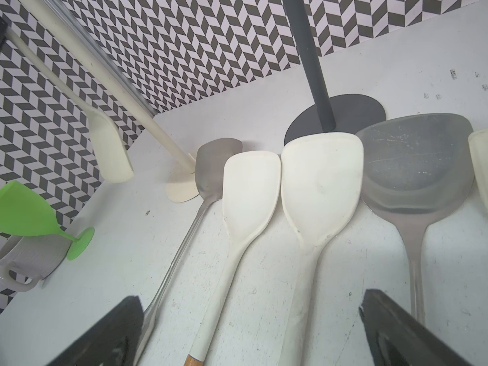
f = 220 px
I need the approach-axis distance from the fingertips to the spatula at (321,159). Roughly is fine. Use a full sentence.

Moving straight along its axis, the tool tip reaches the level of the spatula at (321,159) after 0.16 meters.

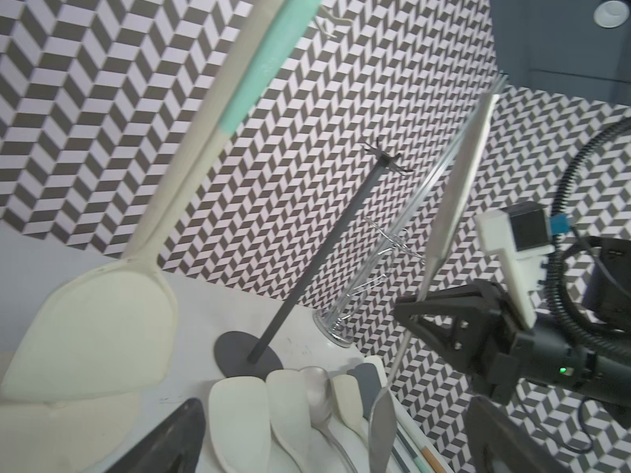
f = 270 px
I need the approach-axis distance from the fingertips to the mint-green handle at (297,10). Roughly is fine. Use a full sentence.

Moving straight along its axis, the tool tip reaches the level of the mint-green handle at (297,10) after 0.16 meters.

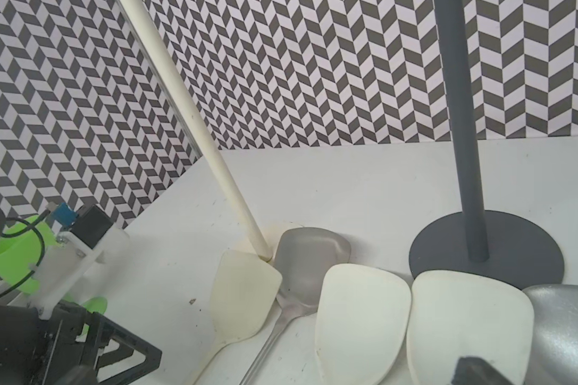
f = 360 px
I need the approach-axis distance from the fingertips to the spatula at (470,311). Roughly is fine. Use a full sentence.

Moving straight along its axis, the tool tip reaches the level of the spatula at (470,311) after 0.15 meters.

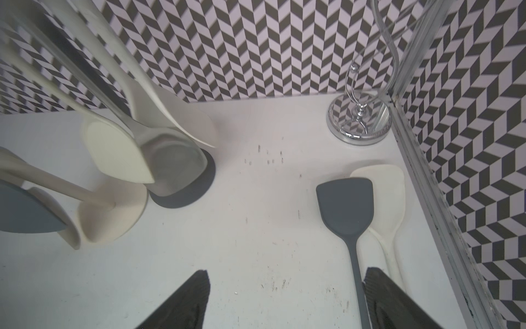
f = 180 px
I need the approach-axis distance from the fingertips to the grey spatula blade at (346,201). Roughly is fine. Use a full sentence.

Moving straight along its axis, the tool tip reaches the level of the grey spatula blade at (346,201) after 0.19 meters.

